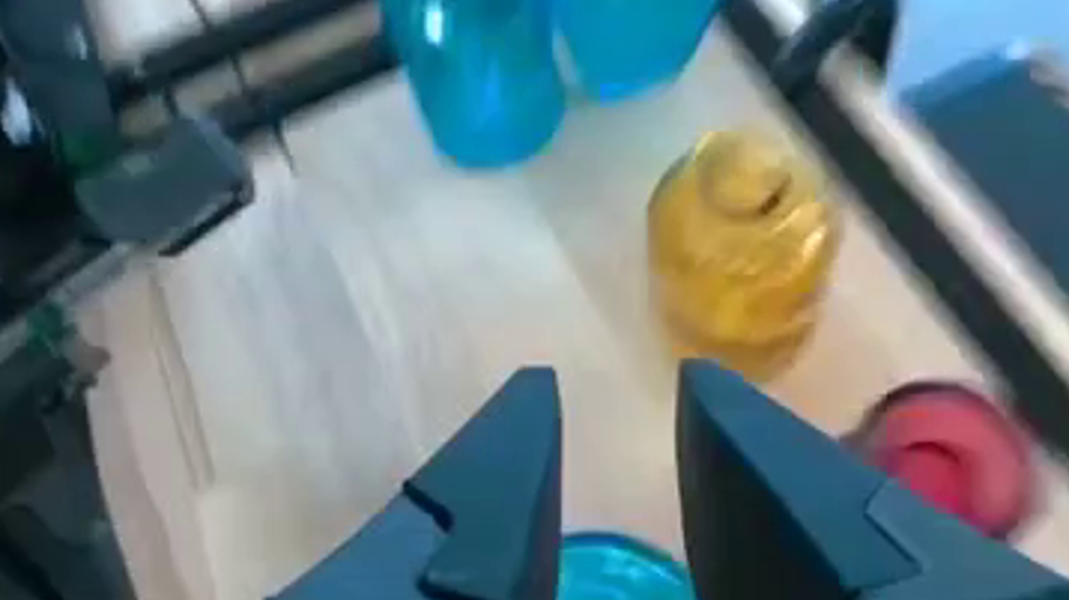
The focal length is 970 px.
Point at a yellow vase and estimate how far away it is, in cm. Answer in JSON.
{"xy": [748, 225], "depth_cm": 28.9}
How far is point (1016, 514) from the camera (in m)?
0.228
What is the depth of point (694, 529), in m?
0.093
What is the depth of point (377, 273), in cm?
40.7
